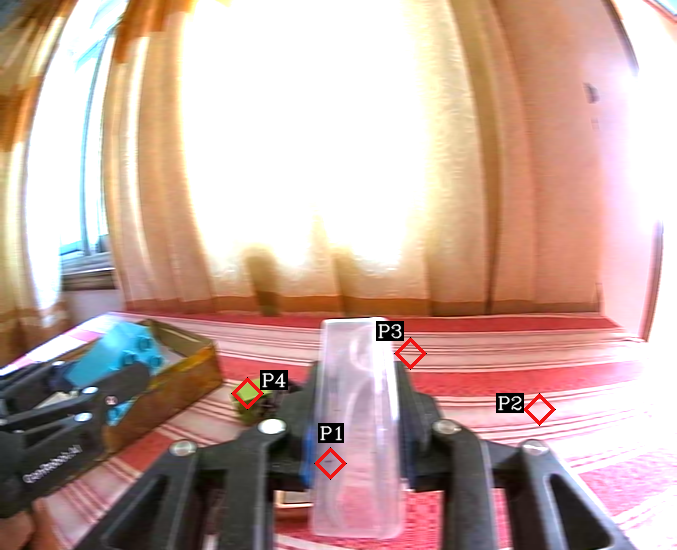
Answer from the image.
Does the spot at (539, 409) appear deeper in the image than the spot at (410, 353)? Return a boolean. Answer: false
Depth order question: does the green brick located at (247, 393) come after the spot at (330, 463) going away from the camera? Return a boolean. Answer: true
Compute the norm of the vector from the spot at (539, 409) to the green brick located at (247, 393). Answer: ~283mm
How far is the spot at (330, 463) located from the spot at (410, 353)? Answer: ~317mm
